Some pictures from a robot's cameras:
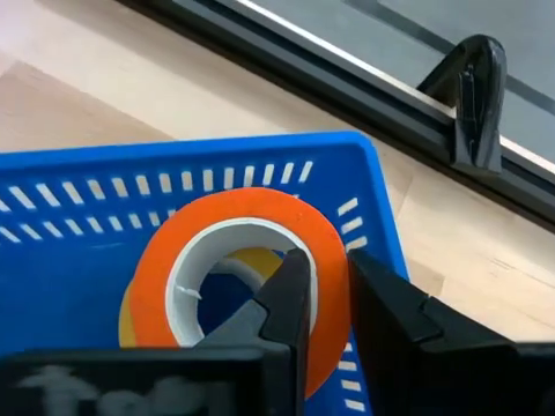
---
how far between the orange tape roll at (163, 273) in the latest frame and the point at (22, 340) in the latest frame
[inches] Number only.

3.0

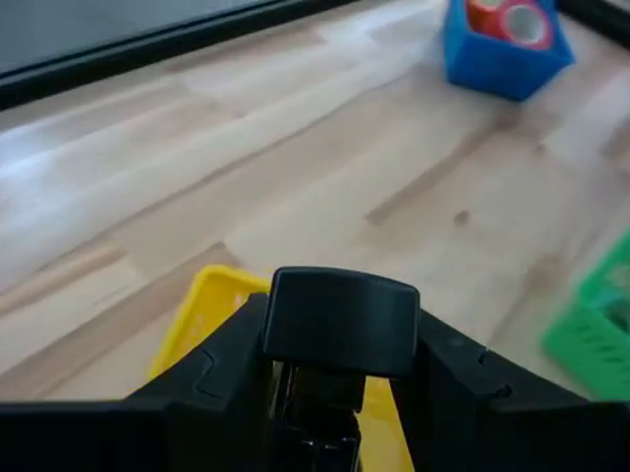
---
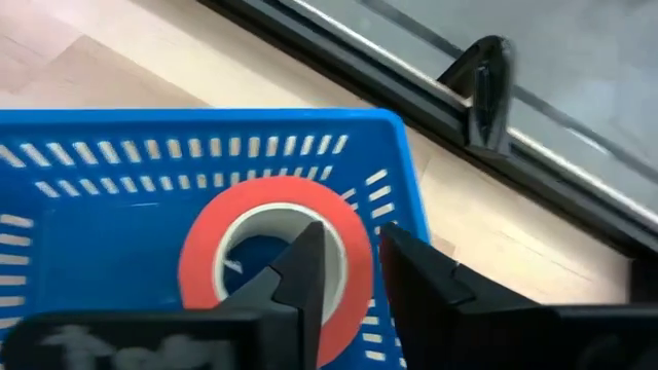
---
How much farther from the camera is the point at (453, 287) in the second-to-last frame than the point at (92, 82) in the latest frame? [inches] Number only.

5.3

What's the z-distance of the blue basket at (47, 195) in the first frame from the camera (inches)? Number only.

5.5

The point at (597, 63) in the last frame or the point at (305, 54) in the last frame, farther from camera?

point at (597, 63) in the last frame

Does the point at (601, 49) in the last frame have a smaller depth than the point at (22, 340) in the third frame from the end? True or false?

false

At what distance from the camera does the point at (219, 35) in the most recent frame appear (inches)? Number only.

7.4

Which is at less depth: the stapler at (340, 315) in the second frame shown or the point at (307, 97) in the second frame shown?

stapler at (340, 315) in the second frame shown

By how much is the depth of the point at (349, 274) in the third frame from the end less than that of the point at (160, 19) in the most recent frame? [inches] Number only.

3.2

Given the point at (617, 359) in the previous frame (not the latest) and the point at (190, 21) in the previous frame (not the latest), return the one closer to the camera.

point at (617, 359) in the previous frame (not the latest)

